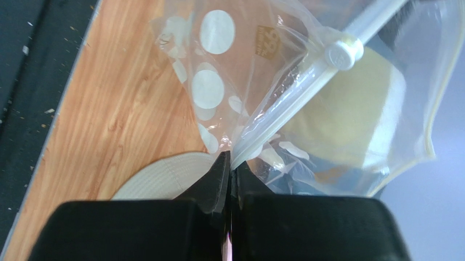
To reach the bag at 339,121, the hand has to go right.
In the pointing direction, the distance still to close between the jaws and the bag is 18.3 cm.
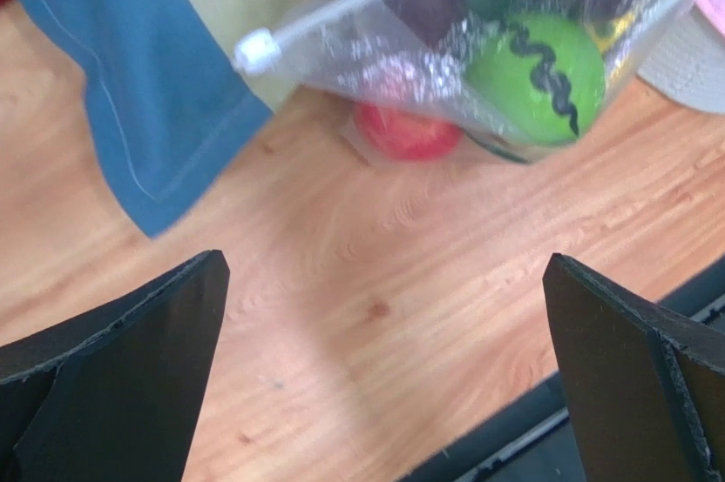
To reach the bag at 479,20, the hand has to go right.
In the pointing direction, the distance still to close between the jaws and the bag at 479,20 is 15.0 cm.
